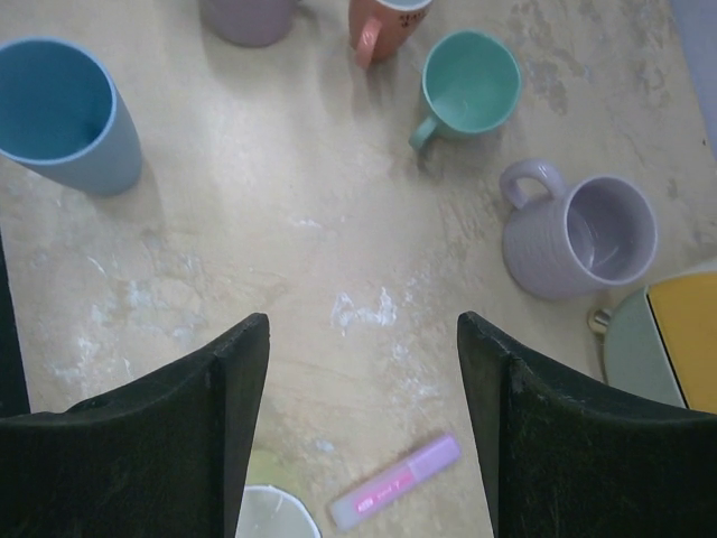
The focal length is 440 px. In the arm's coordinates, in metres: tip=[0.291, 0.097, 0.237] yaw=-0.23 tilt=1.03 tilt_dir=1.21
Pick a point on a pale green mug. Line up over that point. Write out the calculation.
Pale green mug: pixel (472, 72)
Spot straight below the gripper: (308, 326)
Error right in the picture ≈ 0.141 m
Error up in the picture ≈ 0.229 m
Picture right, in the arm's axes = (cos(yaw), sin(yaw)) = (cos(-0.23), sin(-0.23)) = (0.974, -0.228)
Picture up, in the arm's axes = (-sin(yaw), cos(yaw)) = (0.228, 0.974)
Move = error right × picture right + error up × picture up = 0.141 × (0.974, -0.228) + 0.229 × (0.228, 0.974) = (0.190, 0.191) m
New position = tip + move = (0.291, 0.097) + (0.190, 0.191) = (0.481, 0.288) m
Length of the move = √(0.190² + 0.191²) = 0.269 m
Lined up to begin with (within 0.02 m)? 0.269 ≥ 0.02, so no
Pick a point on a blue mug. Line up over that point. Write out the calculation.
Blue mug: pixel (68, 129)
Spot straight below the gripper: (308, 326)
Error right in the picture ≈ -0.183 m
Error up in the picture ≈ 0.144 m
Picture right, in the arm's axes = (cos(yaw), sin(yaw)) = (cos(-0.23), sin(-0.23)) = (0.974, -0.228)
Picture up, in the arm's axes = (-sin(yaw), cos(yaw)) = (0.228, 0.974)
Move = error right × picture right + error up × picture up = -0.183 × (0.974, -0.228) + 0.144 × (0.228, 0.974) = (-0.145, 0.182) m
New position = tip + move = (0.291, 0.097) + (-0.145, 0.182) = (0.146, 0.279) m
Length of the move = √((-0.145)² + 0.182²) = 0.233 m
Lined up to begin with (within 0.02 m)? 0.233 ≥ 0.02, so no
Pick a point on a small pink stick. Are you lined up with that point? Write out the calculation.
Small pink stick: pixel (370, 498)
Spot straight below the gripper: (308, 326)
Error right in the picture ≈ 0.050 m
Error up in the picture ≈ -0.138 m
Picture right, in the arm's axes = (cos(yaw), sin(yaw)) = (cos(-0.23), sin(-0.23)) = (0.974, -0.228)
Picture up, in the arm's axes = (-sin(yaw), cos(yaw)) = (0.228, 0.974)
Move = error right × picture right + error up × picture up = 0.050 × (0.974, -0.228) + (-0.138) × (0.228, 0.974) = (0.017, -0.146) m
New position = tip + move = (0.291, 0.097) + (0.017, -0.146) = (0.308, -0.049) m
Length of the move = √(0.017² + (-0.146)²) = 0.147 m
Lined up (within 0.02 m)? 0.147 ≥ 0.02, so no
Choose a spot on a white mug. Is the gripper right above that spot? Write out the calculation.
White mug: pixel (580, 240)
Spot straight below the gripper: (308, 326)
Error right in the picture ≈ 0.251 m
Error up in the picture ≈ 0.080 m
Picture right, in the arm's axes = (cos(yaw), sin(yaw)) = (cos(-0.23), sin(-0.23)) = (0.974, -0.228)
Picture up, in the arm's axes = (-sin(yaw), cos(yaw)) = (0.228, 0.974)
Move = error right × picture right + error up × picture up = 0.251 × (0.974, -0.228) + 0.080 × (0.228, 0.974) = (0.263, 0.021) m
New position = tip + move = (0.291, 0.097) + (0.263, 0.021) = (0.554, 0.118) m
Length of the move = √(0.263² + 0.021²) = 0.264 m
Lined up (within 0.02 m)? 0.264 ≥ 0.02, so no
